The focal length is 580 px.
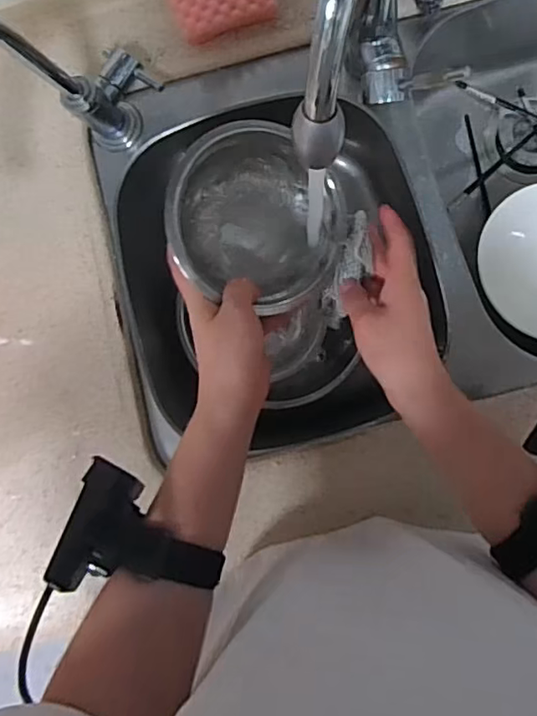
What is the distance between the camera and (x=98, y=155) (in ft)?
1.86

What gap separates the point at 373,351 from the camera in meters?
0.41

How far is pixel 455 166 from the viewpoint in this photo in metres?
0.68

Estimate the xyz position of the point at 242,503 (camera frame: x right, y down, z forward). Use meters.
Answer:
(-0.021, 0.120, 0.555)

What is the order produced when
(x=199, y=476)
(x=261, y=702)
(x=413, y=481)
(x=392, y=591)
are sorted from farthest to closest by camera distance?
1. (x=413, y=481)
2. (x=199, y=476)
3. (x=392, y=591)
4. (x=261, y=702)

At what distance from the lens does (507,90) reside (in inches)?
26.46

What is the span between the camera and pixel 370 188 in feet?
2.25

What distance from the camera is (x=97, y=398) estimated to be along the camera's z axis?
562 millimetres

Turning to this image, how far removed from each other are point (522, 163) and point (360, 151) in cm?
21.2

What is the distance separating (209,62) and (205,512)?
0.42 metres

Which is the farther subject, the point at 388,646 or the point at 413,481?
the point at 413,481

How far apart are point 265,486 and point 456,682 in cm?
31.5

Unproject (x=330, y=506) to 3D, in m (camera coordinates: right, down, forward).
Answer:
(0.056, 0.121, 0.540)

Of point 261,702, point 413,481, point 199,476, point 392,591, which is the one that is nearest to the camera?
point 261,702

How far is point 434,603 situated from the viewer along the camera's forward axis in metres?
0.30

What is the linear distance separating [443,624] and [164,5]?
56.0 cm

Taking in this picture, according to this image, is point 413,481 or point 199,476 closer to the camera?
point 199,476

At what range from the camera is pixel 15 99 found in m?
0.56

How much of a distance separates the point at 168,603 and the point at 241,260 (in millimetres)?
243

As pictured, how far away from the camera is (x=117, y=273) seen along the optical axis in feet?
1.86

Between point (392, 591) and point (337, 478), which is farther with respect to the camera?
point (337, 478)

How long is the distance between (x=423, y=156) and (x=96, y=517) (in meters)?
0.41

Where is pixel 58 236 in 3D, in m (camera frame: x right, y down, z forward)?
(-0.204, -0.124, 0.562)
